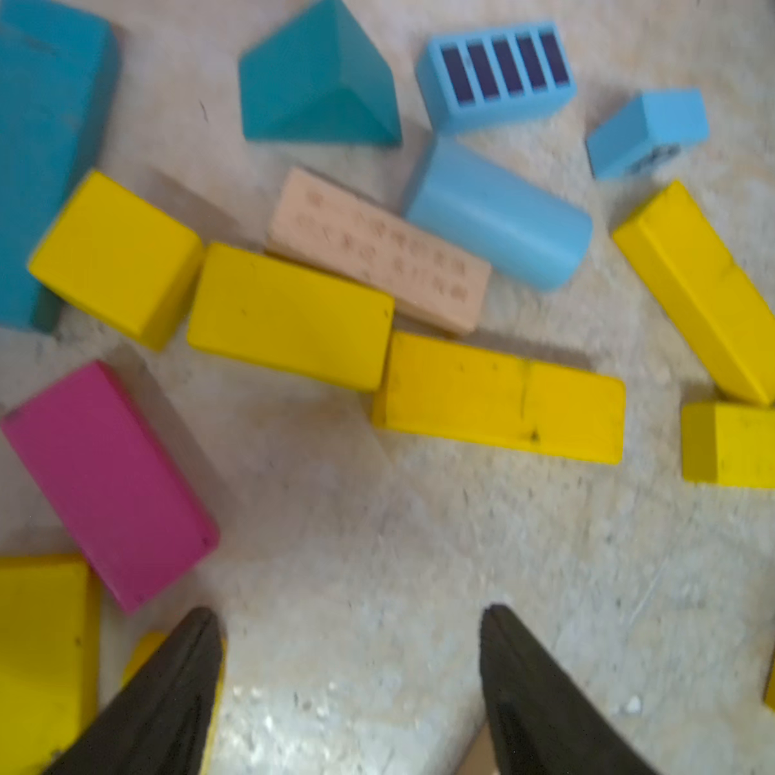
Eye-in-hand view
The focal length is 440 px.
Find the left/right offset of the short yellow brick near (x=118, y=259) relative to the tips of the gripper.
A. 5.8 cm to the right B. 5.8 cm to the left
B
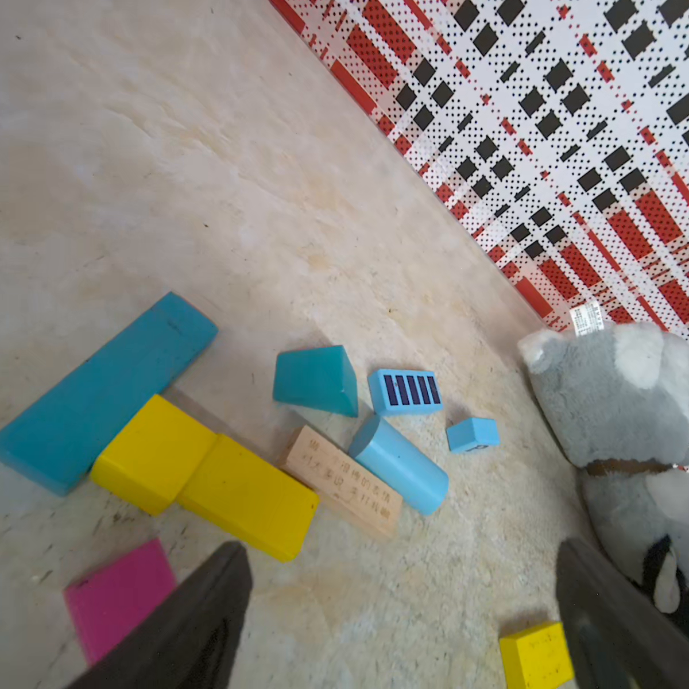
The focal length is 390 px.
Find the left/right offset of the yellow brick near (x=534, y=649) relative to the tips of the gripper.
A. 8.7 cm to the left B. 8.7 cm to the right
B
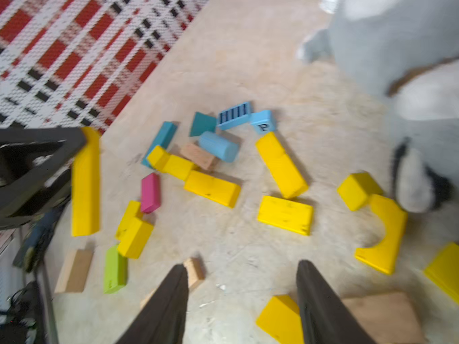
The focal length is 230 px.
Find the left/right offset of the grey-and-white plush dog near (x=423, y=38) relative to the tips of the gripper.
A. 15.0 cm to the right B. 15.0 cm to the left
A
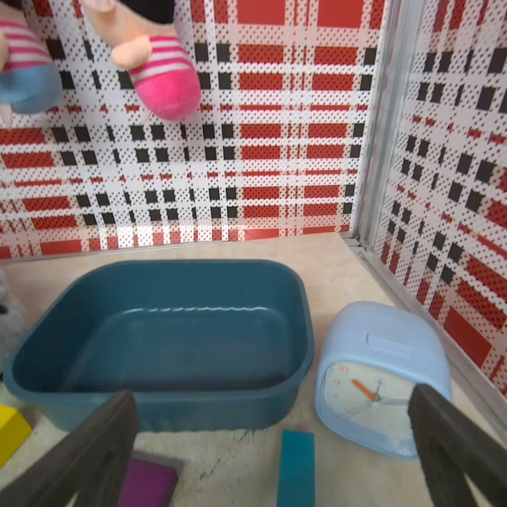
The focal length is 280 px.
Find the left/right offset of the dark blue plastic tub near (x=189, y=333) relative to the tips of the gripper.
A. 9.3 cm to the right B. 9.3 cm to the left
B
